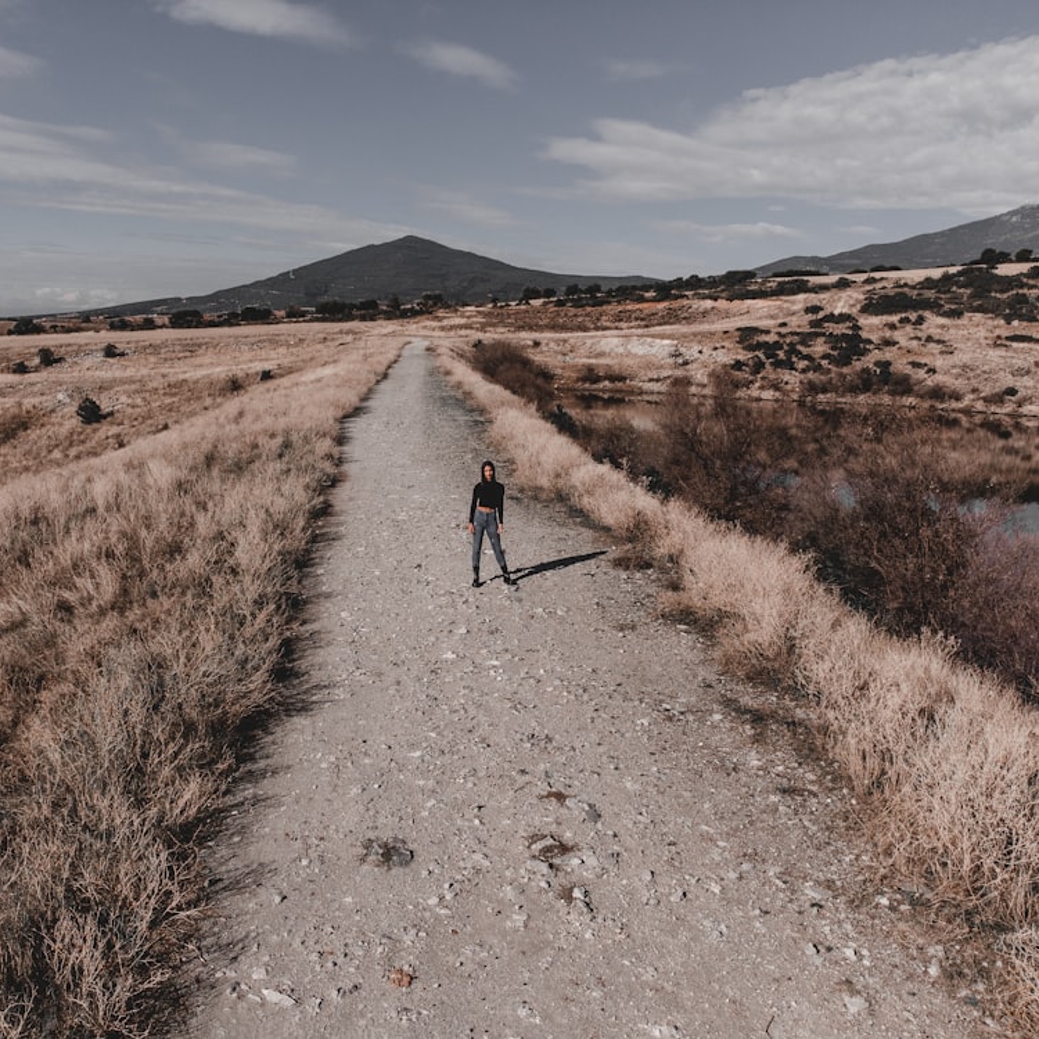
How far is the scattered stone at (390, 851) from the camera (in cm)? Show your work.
Opposite edges: (361, 854), (414, 854)
Actual size ≈ 35.5 cm
Size in pixels = 414 − 361 = 53 px
Focal length ≈ 660 px
Depth = focal length × actual size / size in pixels = 660 × 35.5 / 53 = 442.1 cm
